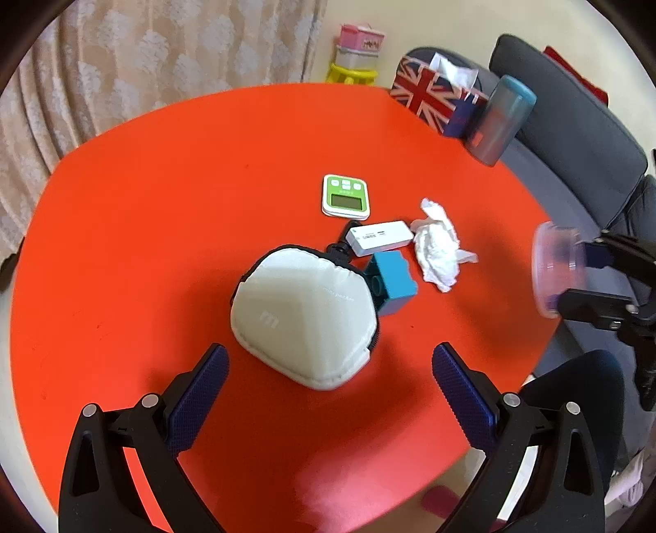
What's the distance to the crumpled white tissue seen at [439, 246] from the camera position?
Answer: 17.9 centimeters
Which is closer to the camera if you compare the grey-blue case seen at [502, 119] and the green timer seen at [345, 196]?
Answer: the green timer
Estimate, in the real 3D scene, the distance from the green timer seen at [345, 196] to the spot at [287, 382].
Answer: 15.2 centimeters
Depth ordering question: the Union Jack tissue box seen at [435, 96] in front of the white pouch seen at [304, 320] relative to the camera? Yes or no?
Answer: no
between the spot at [243, 165] and the spot at [323, 409] which is further from camera
Answer: the spot at [243, 165]
The spot at [495, 264] closer than the spot at [545, 258]? Yes or no?
Answer: no
Work out how far the blue block seen at [394, 283] is from the camera's viewpoint.
Answer: 14.3 centimeters
what is distance of the spot at [289, 228] to the camera
Answer: 18.7 centimeters
